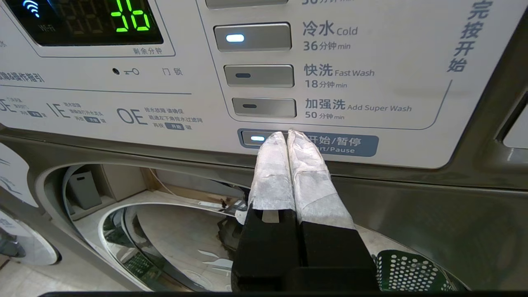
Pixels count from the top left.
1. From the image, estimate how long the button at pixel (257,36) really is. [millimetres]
29
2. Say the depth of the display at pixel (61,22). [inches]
4.7
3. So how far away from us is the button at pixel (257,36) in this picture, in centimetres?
10.1
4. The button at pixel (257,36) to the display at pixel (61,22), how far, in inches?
3.7
